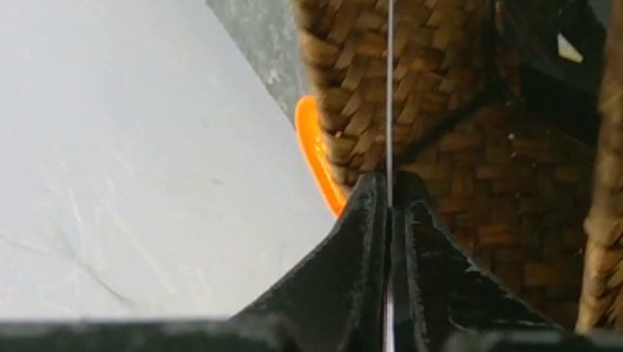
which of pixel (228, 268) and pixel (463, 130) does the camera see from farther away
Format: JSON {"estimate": "pixel (228, 268)"}
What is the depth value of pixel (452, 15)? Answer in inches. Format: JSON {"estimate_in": 8.5}
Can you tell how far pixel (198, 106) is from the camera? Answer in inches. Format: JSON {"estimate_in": 21.2}
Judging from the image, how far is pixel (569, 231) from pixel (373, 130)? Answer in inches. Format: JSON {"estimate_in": 2.6}
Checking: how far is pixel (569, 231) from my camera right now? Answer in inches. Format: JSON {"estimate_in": 8.3}
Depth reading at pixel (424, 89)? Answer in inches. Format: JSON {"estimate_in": 8.8}
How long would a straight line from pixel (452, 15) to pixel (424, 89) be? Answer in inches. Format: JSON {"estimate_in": 1.0}
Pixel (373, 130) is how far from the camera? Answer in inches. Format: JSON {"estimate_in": 8.7}
